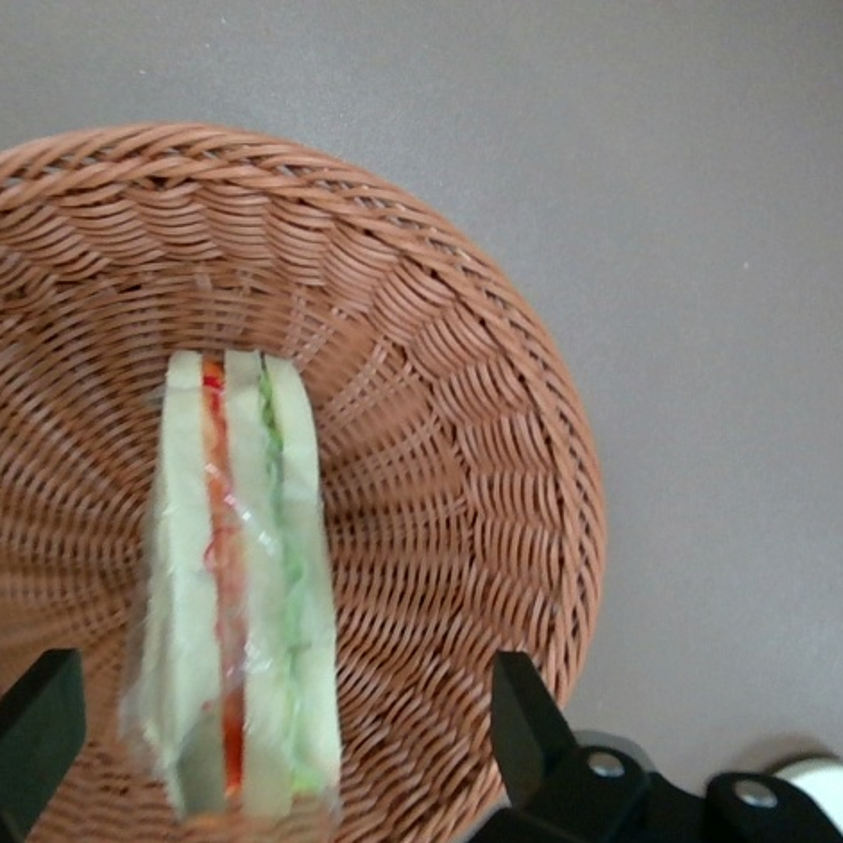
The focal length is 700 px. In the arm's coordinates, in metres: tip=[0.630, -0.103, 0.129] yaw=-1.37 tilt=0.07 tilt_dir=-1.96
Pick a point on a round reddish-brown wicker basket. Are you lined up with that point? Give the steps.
Round reddish-brown wicker basket: pixel (468, 374)
Going straight down, the gripper lands at: (294, 598)
Offset right in the picture ≈ 0.062 m
Offset up in the picture ≈ 0.056 m
Picture right, in the arm's axes = (cos(yaw), sin(yaw)) = (cos(-1.37), sin(-1.37)) = (0.199, -0.980)
Picture up, in the arm's axes = (-sin(yaw), cos(yaw)) = (0.980, 0.199)
Move = offset right × picture right + offset up × picture up = 0.062 × (0.199, -0.980) + 0.056 × (0.980, 0.199) = (0.067, -0.050) m
New position = tip + move = (0.630, -0.103) + (0.067, -0.050) = (0.697, -0.153) m
Distance to move = √(0.067² + (-0.050)²) = 0.084 m
Lined up (within 0.02 m)? 0.084 ≥ 0.02, so no
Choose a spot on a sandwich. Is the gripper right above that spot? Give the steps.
Sandwich: pixel (237, 580)
Going straight down, the gripper lands at: (294, 598)
Offset right in the picture ≈ -0.016 m
Offset up in the picture ≈ 0.005 m
Picture right, in the arm's axes = (cos(yaw), sin(yaw)) = (cos(-1.37), sin(-1.37)) = (0.199, -0.980)
Picture up, in the arm's axes = (-sin(yaw), cos(yaw)) = (0.980, 0.199)
Move = offset right × picture right + offset up × picture up = -0.016 × (0.199, -0.980) + 0.005 × (0.980, 0.199) = (0.002, 0.017) m
New position = tip + move = (0.630, -0.103) + (0.002, 0.017) = (0.632, -0.086) m
Distance to move = √(0.002² + 0.017²) = 0.017 m
Lined up (within 0.02 m)? 0.017 < 0.02, so yes
